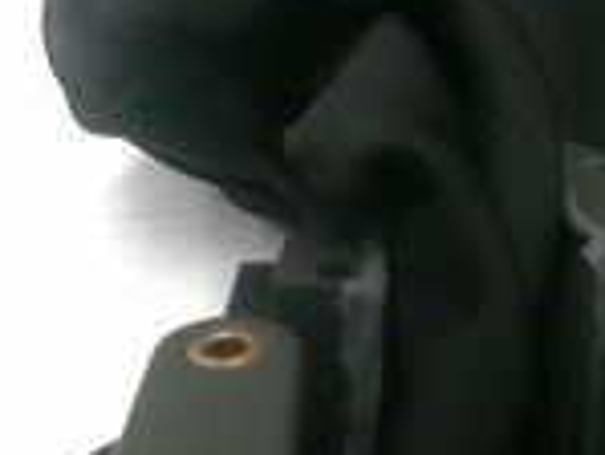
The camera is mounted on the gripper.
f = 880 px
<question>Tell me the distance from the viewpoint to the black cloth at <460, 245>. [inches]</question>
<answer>3</answer>
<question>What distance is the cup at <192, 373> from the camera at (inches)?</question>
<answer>not visible</answer>
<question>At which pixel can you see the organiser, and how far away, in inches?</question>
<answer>can't see any organiser</answer>
